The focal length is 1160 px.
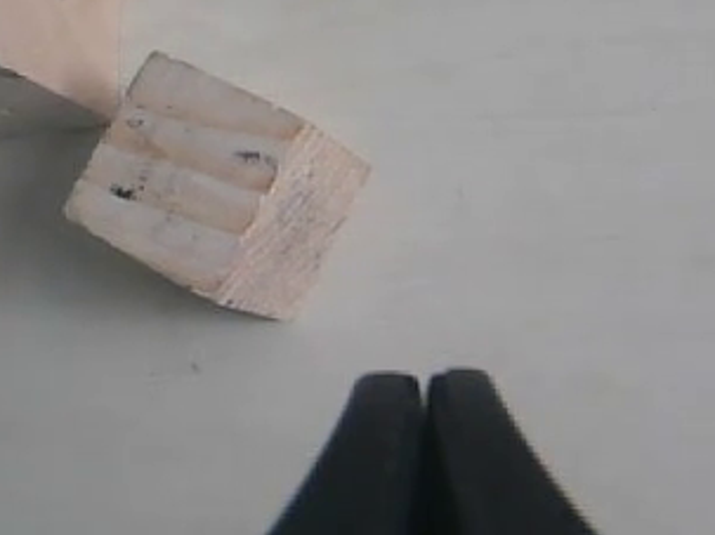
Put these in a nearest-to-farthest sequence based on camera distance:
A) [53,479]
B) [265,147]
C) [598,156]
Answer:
[265,147], [598,156], [53,479]

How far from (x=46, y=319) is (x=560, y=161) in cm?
16.1

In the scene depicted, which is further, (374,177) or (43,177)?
(43,177)

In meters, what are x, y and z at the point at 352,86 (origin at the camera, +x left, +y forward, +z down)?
(0.001, 0.334, -0.053)

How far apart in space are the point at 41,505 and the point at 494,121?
170 millimetres

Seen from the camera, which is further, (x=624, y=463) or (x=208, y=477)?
(x=208, y=477)

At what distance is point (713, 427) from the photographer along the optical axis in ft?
0.94

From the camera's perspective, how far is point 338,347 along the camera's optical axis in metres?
0.32

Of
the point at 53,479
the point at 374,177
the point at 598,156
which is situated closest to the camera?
the point at 598,156

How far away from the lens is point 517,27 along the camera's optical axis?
1.047ft

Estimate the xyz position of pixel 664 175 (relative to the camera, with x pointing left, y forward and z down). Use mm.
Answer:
(-80, 298, -24)

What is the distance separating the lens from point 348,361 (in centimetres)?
32.2

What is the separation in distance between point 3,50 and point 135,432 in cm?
11.3

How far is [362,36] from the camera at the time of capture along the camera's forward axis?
1.101ft

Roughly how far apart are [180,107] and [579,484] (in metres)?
0.14

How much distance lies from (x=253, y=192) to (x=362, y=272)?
2.08 inches

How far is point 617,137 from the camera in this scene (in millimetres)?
304

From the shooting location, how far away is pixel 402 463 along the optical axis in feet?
0.32

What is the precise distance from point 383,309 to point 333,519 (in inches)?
9.09

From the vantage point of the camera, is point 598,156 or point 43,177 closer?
point 598,156

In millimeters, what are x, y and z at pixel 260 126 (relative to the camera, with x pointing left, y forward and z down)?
(24, 285, -35)

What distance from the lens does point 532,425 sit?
0.30 metres

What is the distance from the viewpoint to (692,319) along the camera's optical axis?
291 millimetres
